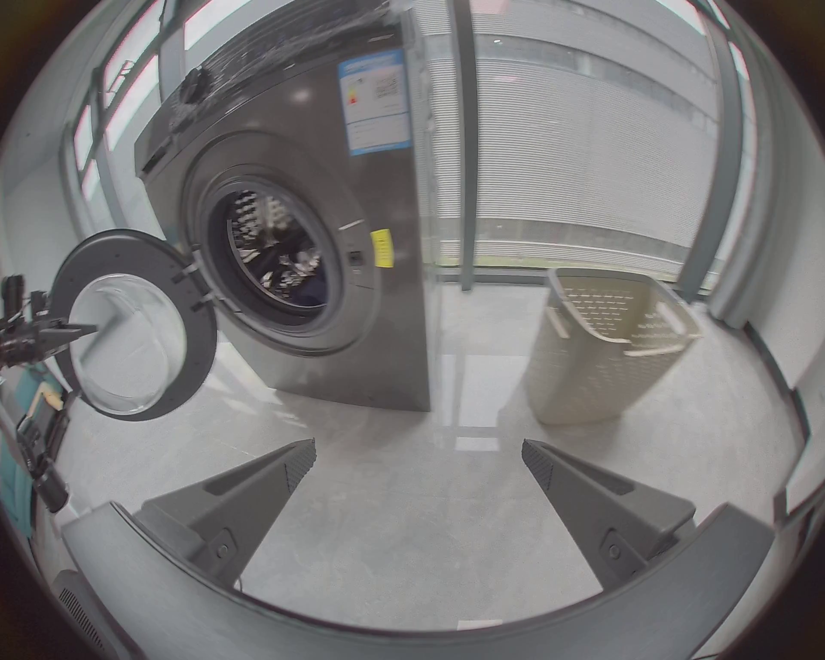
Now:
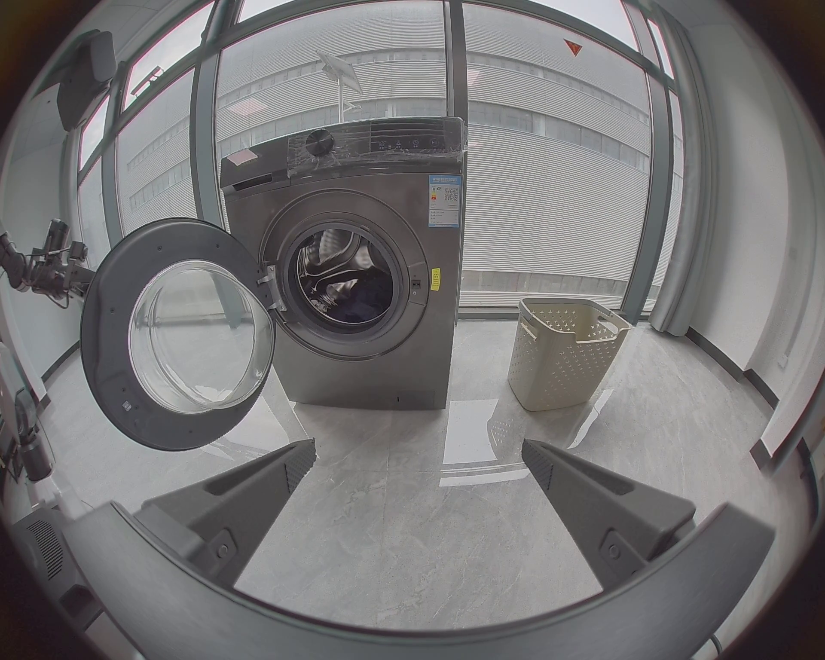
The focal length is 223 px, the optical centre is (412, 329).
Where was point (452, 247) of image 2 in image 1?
[405, 186]
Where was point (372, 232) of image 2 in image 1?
[279, 185]
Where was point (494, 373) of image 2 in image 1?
[509, 361]
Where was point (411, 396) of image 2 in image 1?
[388, 396]
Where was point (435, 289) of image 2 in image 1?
[385, 264]
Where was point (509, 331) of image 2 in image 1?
[537, 301]
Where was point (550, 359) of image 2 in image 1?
[581, 371]
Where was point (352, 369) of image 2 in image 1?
[311, 363]
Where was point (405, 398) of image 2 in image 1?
[381, 396]
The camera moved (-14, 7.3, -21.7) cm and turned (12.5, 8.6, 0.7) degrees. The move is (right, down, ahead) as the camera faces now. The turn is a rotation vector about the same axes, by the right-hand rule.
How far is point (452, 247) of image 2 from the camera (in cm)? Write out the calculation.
Match in image 1: (405, 186)
Lens distortion: too large to triangulate
Depth by eye ≈ 48.0 cm
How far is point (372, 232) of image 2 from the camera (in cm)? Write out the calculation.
Match in image 1: (279, 185)
Lens distortion: too large to triangulate
Depth by eye ≈ 47.0 cm
